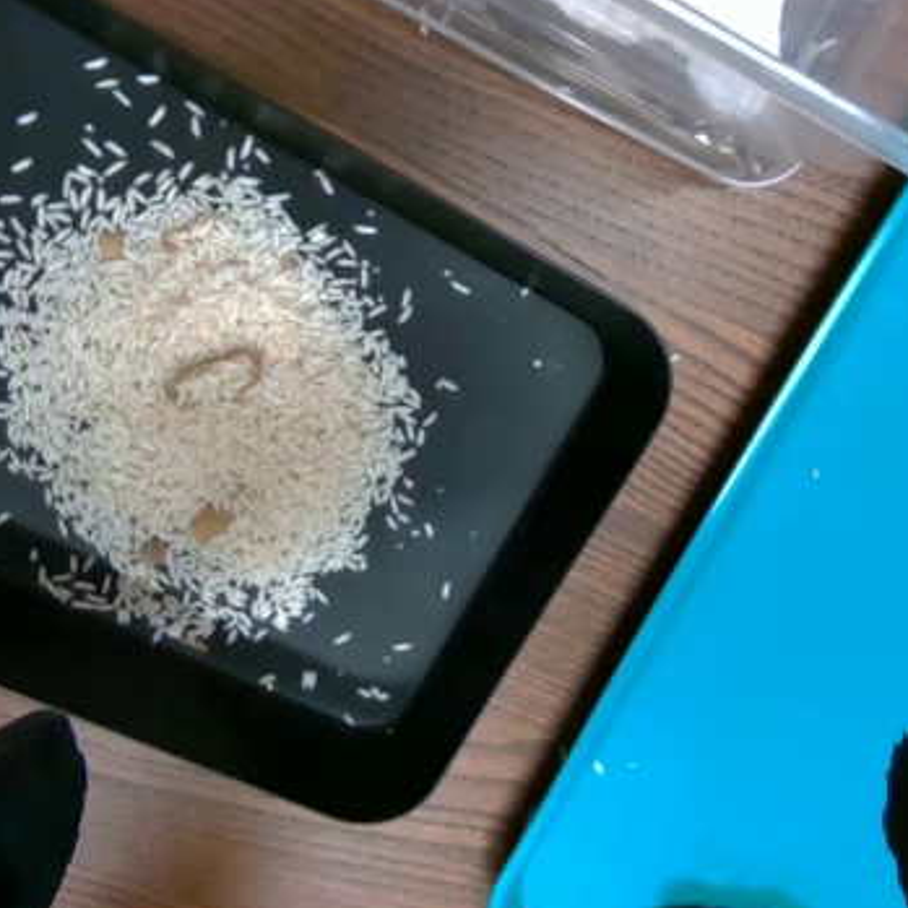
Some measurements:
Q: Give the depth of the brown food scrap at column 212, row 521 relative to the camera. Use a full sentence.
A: The camera is separated from the brown food scrap at column 212, row 521 by 10.8 inches.
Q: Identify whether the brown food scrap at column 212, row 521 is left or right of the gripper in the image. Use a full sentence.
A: The side of the gripper that the brown food scrap at column 212, row 521 is on is the left.
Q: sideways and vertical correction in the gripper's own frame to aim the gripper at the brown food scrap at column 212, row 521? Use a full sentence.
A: The alignment correction needed for the brown food scrap at column 212, row 521 in the gripper's frame is 3.5 inches to the left and 2.6 inches down.
